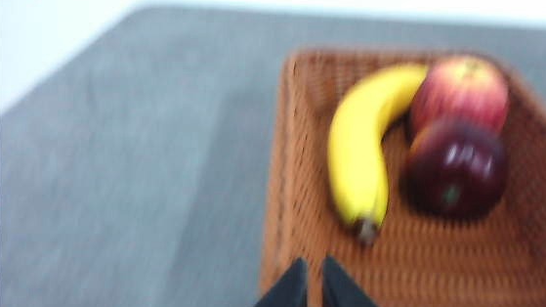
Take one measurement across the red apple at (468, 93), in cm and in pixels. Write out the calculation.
Physical span ≈ 6.8 cm
Opposite edges: (415, 95), (508, 93)
Apparent span = sqrt((508 - 415)^2 + (95 - 93)^2) = 93 px
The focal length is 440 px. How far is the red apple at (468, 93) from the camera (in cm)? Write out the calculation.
Depth = focal length * physical span / apparent span = 440 * 6.8 / 93 = 32.2 cm
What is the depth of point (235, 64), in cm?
53.2
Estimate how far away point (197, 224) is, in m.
0.300
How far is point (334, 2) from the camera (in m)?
0.714
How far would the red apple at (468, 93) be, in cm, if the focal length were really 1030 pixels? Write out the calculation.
Depth = focal length * physical span / apparent span = 1030 * 6.8 / 93 = 75.3 cm
